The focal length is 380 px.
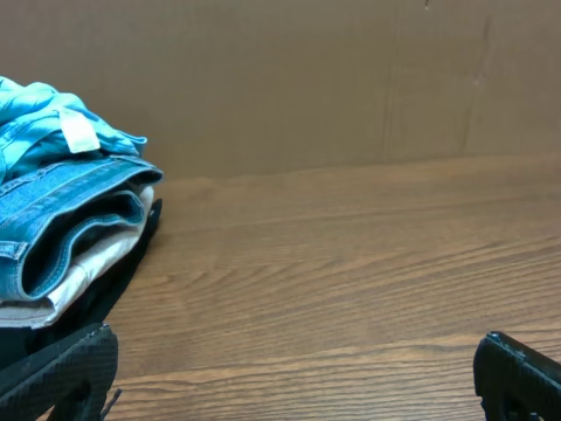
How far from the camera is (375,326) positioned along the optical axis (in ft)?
1.060

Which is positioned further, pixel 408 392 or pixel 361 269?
pixel 361 269

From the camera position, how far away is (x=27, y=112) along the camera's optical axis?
1.189ft

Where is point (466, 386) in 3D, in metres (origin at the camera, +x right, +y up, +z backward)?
(0.136, -0.128, -0.267)

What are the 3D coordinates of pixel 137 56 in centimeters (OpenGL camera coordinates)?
(-19.3, 20.8, -52.2)

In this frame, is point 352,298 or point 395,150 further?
point 395,150

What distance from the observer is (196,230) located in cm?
48.0

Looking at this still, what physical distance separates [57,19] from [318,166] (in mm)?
410

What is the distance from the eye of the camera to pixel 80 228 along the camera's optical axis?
31.2 centimetres

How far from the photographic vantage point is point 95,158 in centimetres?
38.3

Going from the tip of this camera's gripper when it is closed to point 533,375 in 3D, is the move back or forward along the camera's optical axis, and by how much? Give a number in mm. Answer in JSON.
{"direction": "back", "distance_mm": 24}

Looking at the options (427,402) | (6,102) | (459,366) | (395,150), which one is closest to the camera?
(427,402)

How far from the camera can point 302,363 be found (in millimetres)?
296

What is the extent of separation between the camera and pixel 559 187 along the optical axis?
0.524 metres

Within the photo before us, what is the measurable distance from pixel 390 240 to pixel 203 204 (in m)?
0.263

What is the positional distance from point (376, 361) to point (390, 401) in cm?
3.4

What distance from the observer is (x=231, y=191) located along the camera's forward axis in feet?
1.878

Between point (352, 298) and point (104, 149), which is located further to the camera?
point (104, 149)

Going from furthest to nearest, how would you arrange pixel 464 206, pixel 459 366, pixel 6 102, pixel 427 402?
pixel 464 206 → pixel 6 102 → pixel 459 366 → pixel 427 402

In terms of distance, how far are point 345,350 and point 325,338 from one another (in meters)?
0.020

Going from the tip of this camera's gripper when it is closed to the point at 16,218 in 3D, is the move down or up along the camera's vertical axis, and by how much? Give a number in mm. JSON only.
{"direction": "up", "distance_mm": 28}

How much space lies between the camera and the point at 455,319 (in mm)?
323

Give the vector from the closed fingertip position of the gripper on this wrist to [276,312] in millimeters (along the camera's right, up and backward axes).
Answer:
(-7, -59, -252)

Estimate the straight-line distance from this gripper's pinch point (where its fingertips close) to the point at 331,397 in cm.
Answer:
20.3

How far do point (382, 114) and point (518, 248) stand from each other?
0.949ft

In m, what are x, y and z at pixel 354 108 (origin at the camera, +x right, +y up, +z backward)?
(0.116, 0.159, -0.585)

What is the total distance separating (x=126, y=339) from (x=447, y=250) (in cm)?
33.2
